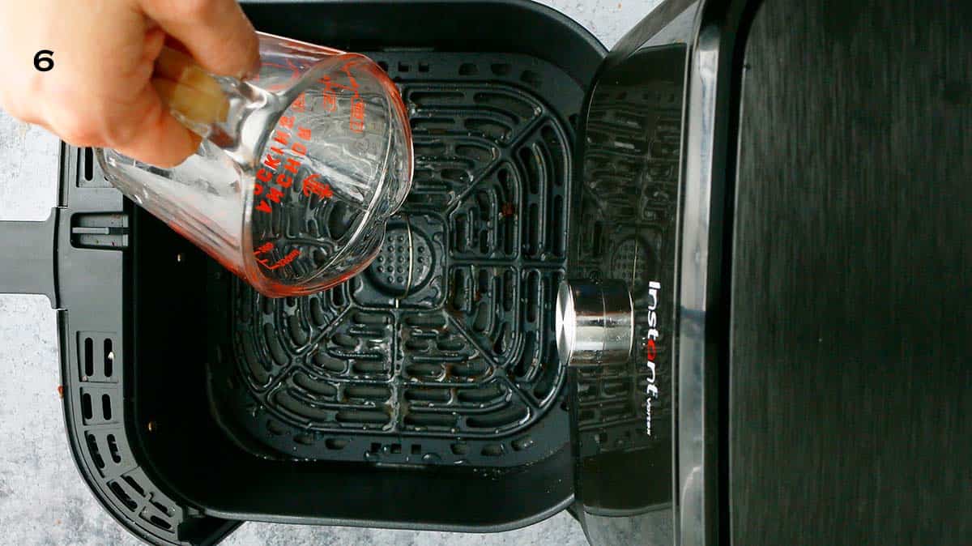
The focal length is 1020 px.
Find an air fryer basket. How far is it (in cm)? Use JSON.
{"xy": [423, 297], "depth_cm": 57.2}
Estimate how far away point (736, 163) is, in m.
0.320
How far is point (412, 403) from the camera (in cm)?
57.4
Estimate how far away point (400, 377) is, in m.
0.571
